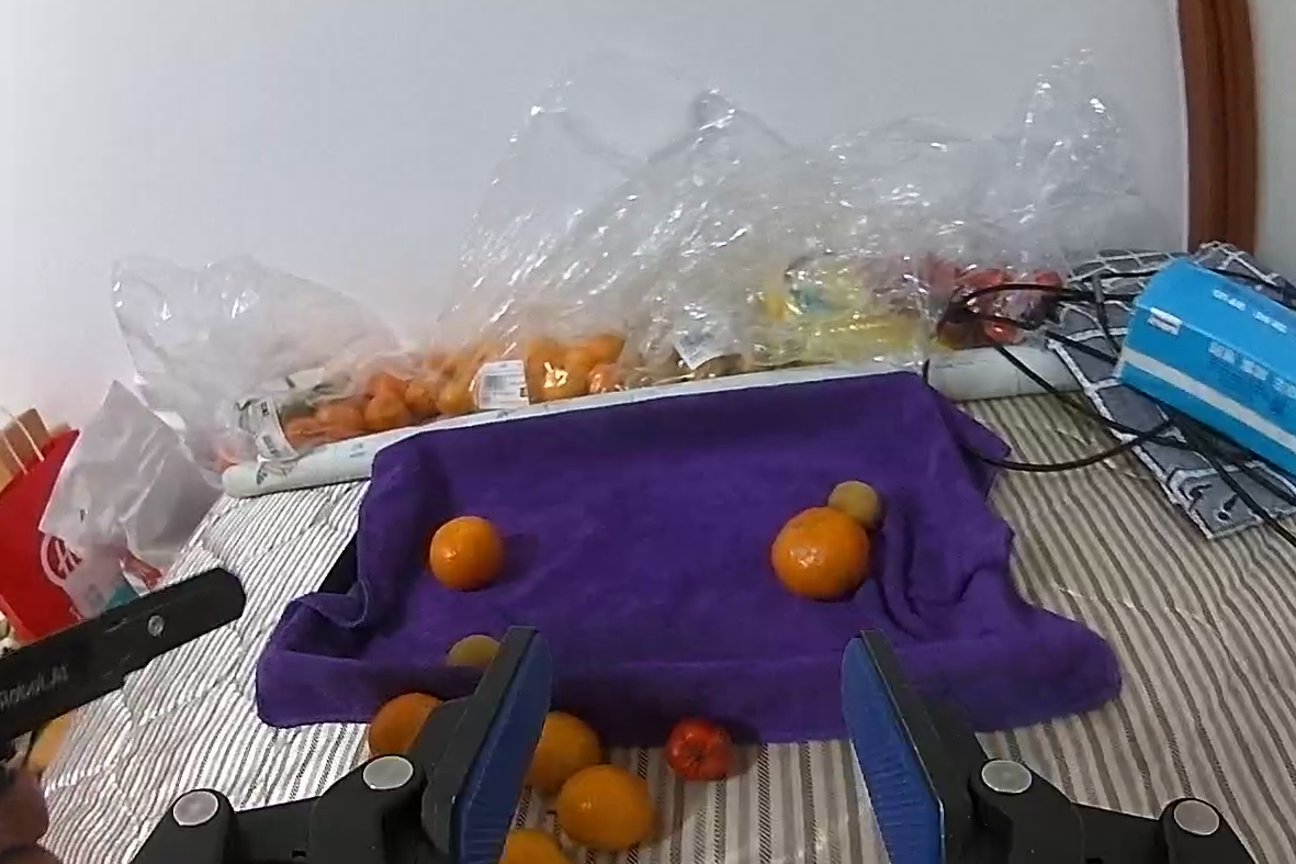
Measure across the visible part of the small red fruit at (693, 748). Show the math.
True size ~ 2.4 cm
Edge pixels: (665, 746), (731, 751)
Size in pixels = sqrt((731 - 665)**2 + (751 - 746)**2) = 66 px
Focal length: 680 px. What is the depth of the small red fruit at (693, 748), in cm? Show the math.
Depth = focal length * true size / size in pixels = 680 * 2.4 / 66 = 24.7 cm
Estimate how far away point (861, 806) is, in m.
0.21
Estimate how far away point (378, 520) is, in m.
0.37
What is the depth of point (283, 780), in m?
0.26
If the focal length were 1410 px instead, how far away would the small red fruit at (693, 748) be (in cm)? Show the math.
Depth = focal length * true size / size in pixels = 1410 * 2.4 / 66 = 51.3 cm
